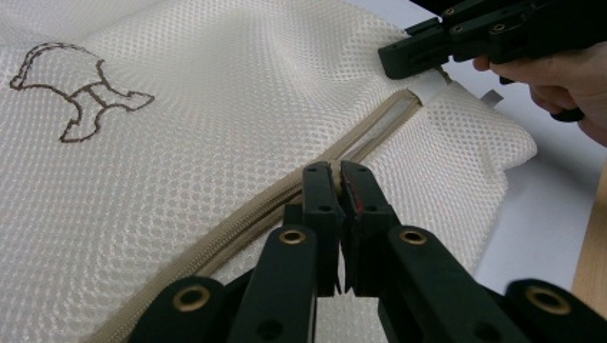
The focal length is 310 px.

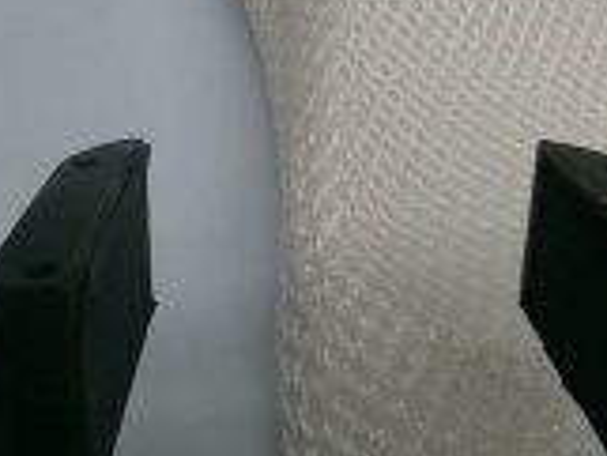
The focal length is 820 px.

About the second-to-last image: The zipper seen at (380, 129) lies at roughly 182 mm from the camera.
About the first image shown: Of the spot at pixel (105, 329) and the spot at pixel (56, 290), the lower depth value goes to the spot at pixel (105, 329).
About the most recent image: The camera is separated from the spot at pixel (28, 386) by 73 mm.
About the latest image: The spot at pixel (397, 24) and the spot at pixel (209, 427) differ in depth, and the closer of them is the spot at pixel (209, 427).
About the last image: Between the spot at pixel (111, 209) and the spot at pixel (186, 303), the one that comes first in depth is the spot at pixel (111, 209).
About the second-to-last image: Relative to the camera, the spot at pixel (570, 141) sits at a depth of 263 mm.
